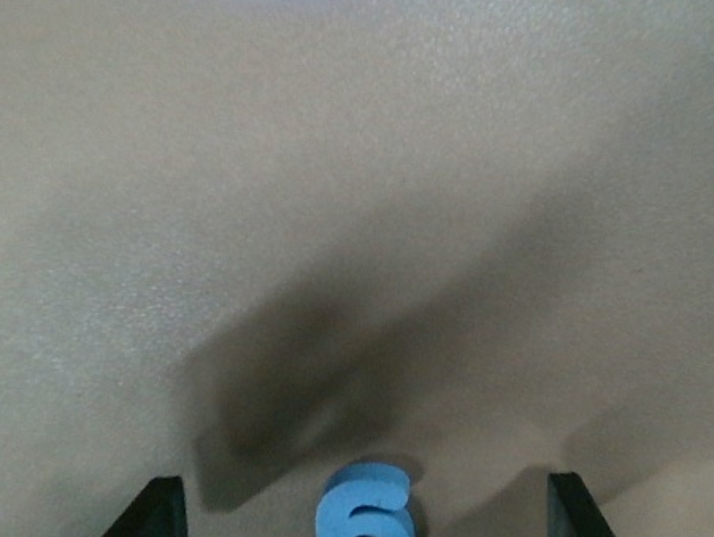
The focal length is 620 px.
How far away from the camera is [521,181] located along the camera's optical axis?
0.134 m

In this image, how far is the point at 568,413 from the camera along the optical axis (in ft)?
0.477

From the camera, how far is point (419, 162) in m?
0.136

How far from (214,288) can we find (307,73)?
0.176ft

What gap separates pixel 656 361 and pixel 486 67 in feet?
0.259

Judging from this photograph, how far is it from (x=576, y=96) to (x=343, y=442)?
0.098 meters

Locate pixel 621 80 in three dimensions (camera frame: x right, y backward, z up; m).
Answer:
(0.057, -0.127, 0.041)

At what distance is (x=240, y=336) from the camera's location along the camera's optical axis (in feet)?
0.491

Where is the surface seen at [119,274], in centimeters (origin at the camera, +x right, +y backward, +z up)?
(-5.5, -14.9, -0.1)

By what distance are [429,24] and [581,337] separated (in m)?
0.079

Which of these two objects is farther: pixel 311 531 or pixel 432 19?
pixel 311 531

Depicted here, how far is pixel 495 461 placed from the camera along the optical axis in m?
0.150

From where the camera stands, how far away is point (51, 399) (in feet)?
0.520

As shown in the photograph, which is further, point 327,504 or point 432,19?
point 327,504

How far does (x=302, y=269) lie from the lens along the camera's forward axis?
5.68 inches

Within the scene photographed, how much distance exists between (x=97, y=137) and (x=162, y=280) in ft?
0.116

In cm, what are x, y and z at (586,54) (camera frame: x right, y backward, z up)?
(4.9, -12.7, 4.6)

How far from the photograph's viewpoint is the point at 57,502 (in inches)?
6.50

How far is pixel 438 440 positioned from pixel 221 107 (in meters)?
0.094

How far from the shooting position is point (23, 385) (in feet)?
0.520
